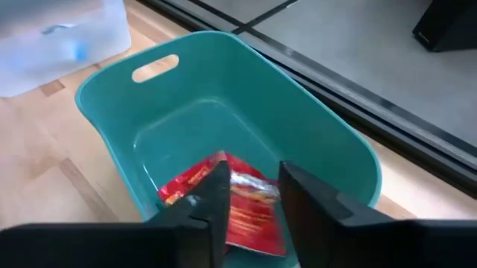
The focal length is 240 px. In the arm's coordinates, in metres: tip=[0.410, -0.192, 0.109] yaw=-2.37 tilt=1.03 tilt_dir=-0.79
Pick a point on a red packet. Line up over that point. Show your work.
Red packet: pixel (253, 213)
Going straight down, the gripper lands at: (254, 231)
Gap right in the image ≈ 0.001 m
Gap up in the image ≈ 0.013 m
Image right, in the arm's axes = (cos(yaw), sin(yaw)) = (cos(-2.37), sin(-2.37)) = (-0.717, -0.697)
Image up, in the arm's axes = (-sin(yaw), cos(yaw)) = (0.697, -0.717)
Move = gap right × image right + gap up × image up = 0.001 × (-0.717, -0.697) + 0.013 × (0.697, -0.717) = (0.008, -0.010) m
Target = tip + move = (0.410, -0.192) + (0.008, -0.010) = (0.418, -0.202) m
Length of the move = √(0.008² + (-0.010)²) = 0.013 m
Already lined up (within 0.02 m)? 0.013 < 0.02, so yes
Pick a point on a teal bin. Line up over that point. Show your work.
Teal bin: pixel (313, 141)
Going straight down, the gripper lands at: (254, 231)
Gap right in the image ≈ 0.050 m
Gap up in the image ≈ 0.064 m
Image right, in the arm's axes = (cos(yaw), sin(yaw)) = (cos(-2.37), sin(-2.37)) = (-0.717, -0.697)
Image up, in the arm's axes = (-sin(yaw), cos(yaw)) = (0.697, -0.717)
Move = gap right × image right + gap up × image up = 0.050 × (-0.717, -0.697) + 0.064 × (0.697, -0.717) = (0.009, -0.081) m
Target = tip + move = (0.410, -0.192) + (0.009, -0.081) = (0.419, -0.273) m
Length of the move = √(0.009² + (-0.081)²) = 0.081 m
Already lined up (within 0.02 m)? 0.081 ≥ 0.02, so no
